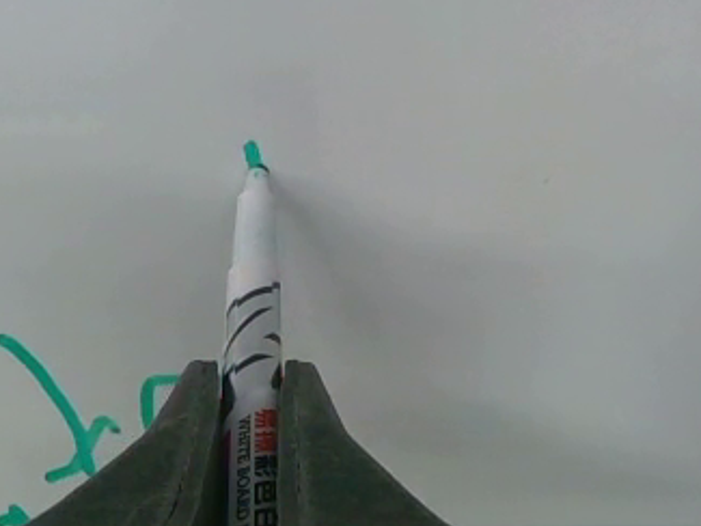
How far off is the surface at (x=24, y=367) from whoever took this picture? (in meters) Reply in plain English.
The surface at (x=24, y=367) appears at a camera distance of 0.19 metres.
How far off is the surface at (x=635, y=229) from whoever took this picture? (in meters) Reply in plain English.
The surface at (x=635, y=229) appears at a camera distance of 0.19 metres.
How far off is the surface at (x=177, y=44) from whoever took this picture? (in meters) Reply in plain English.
The surface at (x=177, y=44) appears at a camera distance of 0.16 metres.
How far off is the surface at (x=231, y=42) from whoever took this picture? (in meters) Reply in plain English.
The surface at (x=231, y=42) appears at a camera distance of 0.16 metres.
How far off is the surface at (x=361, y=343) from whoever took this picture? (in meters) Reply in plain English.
The surface at (x=361, y=343) appears at a camera distance of 0.19 metres.
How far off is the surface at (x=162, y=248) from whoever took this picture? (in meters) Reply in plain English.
The surface at (x=162, y=248) appears at a camera distance of 0.18 metres.
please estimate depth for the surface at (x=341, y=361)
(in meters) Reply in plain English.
The surface at (x=341, y=361) has a depth from the camera of 0.19 metres.
